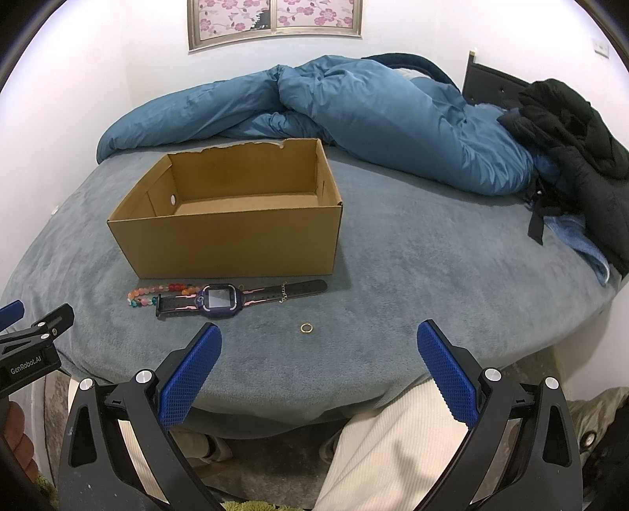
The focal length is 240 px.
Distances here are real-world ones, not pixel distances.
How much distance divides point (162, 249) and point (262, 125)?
597mm

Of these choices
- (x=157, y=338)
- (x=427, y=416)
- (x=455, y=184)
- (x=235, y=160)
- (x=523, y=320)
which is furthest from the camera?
(x=455, y=184)

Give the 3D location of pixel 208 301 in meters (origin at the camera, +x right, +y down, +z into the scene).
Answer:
(-0.134, 0.051, 0.263)

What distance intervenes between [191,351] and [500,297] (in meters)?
0.402

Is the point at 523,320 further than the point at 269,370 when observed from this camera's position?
Yes

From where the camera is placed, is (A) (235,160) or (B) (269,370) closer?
(B) (269,370)

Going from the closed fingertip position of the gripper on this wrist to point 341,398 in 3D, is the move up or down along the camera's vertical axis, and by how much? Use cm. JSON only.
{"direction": "down", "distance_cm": 10.9}

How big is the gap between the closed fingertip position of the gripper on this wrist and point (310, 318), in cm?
14.8

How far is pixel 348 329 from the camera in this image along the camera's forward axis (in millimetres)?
264

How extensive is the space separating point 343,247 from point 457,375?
30.0cm

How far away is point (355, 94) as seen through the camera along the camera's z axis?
17.86 inches

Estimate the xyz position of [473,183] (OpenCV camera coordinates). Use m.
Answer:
(0.352, -0.173, 0.462)

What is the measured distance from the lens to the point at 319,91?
0.488 meters

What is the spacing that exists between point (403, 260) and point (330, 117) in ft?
1.283

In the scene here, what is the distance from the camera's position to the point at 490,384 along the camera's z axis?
0.057m

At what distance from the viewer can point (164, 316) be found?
0.834 ft

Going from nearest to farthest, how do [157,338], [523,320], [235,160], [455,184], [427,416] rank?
[427,416], [157,338], [523,320], [235,160], [455,184]

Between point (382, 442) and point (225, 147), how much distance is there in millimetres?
499

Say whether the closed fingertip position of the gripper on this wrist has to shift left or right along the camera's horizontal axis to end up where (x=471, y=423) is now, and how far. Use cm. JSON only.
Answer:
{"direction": "right", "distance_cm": 4.5}

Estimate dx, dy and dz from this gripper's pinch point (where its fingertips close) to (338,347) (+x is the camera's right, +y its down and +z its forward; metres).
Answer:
(0.018, 0.059, 0.119)

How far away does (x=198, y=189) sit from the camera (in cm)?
42.6

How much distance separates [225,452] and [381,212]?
0.728m

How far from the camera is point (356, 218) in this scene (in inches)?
16.39

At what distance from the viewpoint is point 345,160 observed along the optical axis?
0.595 metres

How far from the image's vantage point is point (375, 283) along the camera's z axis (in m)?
0.315

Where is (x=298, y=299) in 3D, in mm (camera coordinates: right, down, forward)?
(-28, 50, 291)
